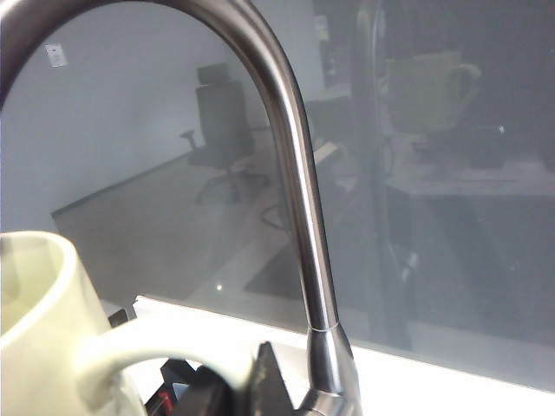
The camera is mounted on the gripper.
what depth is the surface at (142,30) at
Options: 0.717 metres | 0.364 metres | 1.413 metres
0.364 metres
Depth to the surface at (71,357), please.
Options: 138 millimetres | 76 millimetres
76 millimetres
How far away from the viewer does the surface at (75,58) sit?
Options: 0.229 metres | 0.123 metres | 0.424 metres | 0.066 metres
0.424 metres
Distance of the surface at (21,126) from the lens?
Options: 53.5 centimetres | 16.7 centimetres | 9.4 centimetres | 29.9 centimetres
53.5 centimetres
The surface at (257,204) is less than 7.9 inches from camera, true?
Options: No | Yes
No
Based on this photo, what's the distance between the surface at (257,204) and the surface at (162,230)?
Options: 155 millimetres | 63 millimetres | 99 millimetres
155 millimetres
